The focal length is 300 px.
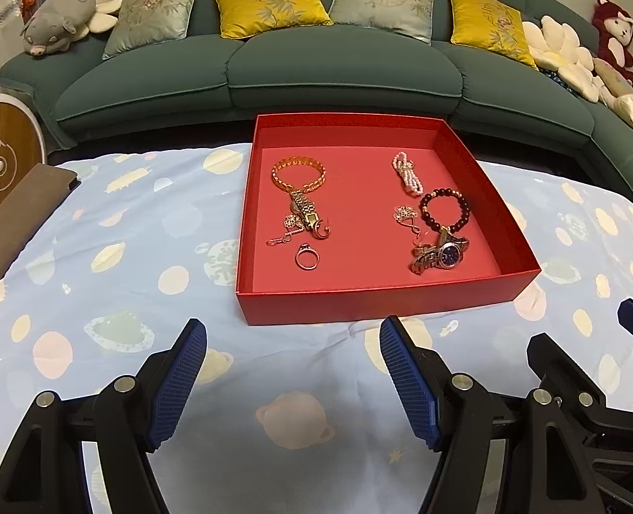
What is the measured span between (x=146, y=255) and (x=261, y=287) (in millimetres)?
120

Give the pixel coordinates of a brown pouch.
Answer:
[22,222]

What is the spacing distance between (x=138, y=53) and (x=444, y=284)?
120.9 centimetres

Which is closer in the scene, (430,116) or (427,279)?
(427,279)

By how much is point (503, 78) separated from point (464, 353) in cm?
98.1

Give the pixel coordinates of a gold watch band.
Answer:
(307,211)

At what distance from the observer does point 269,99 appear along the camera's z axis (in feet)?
2.51

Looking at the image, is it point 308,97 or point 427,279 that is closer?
point 427,279

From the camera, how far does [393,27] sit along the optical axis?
0.88m

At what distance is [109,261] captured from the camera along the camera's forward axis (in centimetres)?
24.7

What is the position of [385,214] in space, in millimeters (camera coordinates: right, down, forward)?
(71, -43, 297)

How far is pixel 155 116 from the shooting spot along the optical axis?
31.21 inches

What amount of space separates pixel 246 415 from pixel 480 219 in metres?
0.29

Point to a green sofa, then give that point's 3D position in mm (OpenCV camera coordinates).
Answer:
(341,68), at (79, -519, 709)

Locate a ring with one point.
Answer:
(308,257)

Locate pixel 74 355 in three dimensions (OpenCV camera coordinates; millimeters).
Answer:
(-207, 89, 186)

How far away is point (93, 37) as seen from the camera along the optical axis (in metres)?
0.76

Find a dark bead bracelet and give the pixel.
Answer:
(443, 211)

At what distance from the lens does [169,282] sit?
0.783ft

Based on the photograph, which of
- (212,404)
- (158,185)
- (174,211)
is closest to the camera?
(212,404)

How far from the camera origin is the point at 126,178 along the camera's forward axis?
1.060 ft

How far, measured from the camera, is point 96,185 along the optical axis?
319 millimetres

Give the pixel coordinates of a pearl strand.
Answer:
(407, 174)
